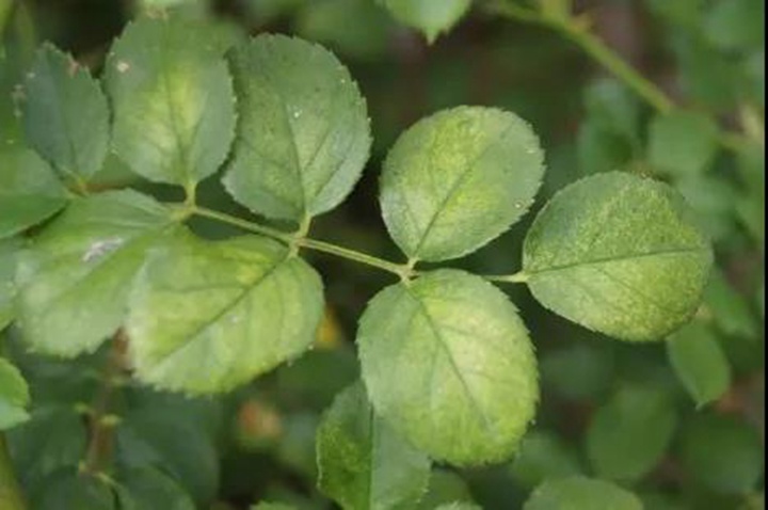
Judging by the image, how wide do you think the green leaf at column 221, row 312 is (inches)?
Roughly 0.9 inches.
Please tell me the depth of the green leaf at column 221, row 312 as seen from the camera. Use inches.
11.3 inches, roughly.
Work out how far the green stem at column 306, row 242 is from the camera's viewpoint. Use inches.
The green stem at column 306, row 242 sits about 12.1 inches away.
